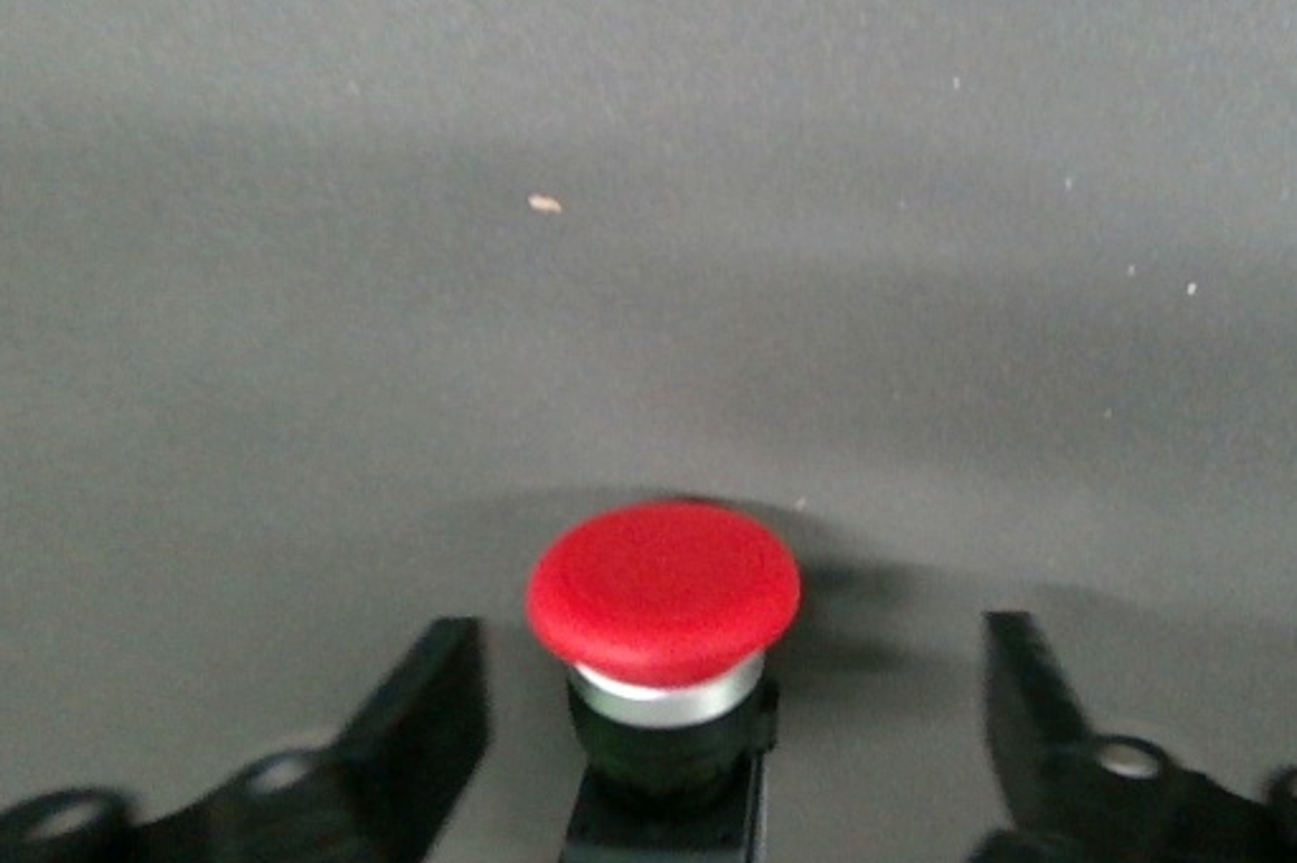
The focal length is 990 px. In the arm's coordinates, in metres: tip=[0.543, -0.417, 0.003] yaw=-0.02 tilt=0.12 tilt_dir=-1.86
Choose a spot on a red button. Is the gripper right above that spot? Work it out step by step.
Red button: at (663, 676)
Spot straight below the gripper: (737, 690)
Error right in the image ≈ -0.006 m
Error up in the image ≈ 0.020 m
Image right, in the arm's axes = (cos(yaw), sin(yaw)) = (cos(-0.02), sin(-0.02)) = (1.000, -0.020)
Image up, in the arm's axes = (-sin(yaw), cos(yaw)) = (0.020, 1.000)
Move = error right × image right + error up × image up = -0.006 × (1.000, -0.020) + 0.020 × (0.020, 1.000) = (-0.006, 0.020) m
Goal = tip + move = (0.543, -0.417) + (-0.006, 0.020) = (0.537, -0.397) m
Distance to move = √((-0.006)² + 0.020²) = 0.021 m
Lined up (within 0.02 m)? 0.021 ≥ 0.02, so no
